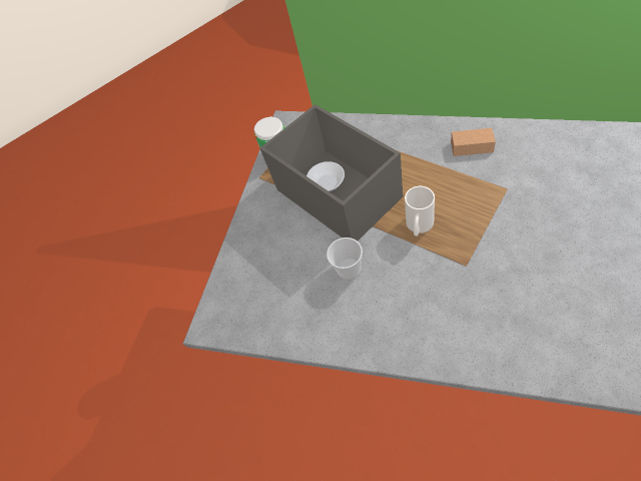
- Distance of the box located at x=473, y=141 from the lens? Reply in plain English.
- The camera is 1219 mm from the box located at x=473, y=141.
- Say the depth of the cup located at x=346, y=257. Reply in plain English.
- About 1132 mm from the camera.
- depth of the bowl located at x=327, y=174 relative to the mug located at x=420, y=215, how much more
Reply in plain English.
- I'd say 219 mm.
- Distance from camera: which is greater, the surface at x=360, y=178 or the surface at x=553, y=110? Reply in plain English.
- The surface at x=553, y=110, by depth.
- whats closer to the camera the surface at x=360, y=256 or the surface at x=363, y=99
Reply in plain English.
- The nearer one is the surface at x=360, y=256.
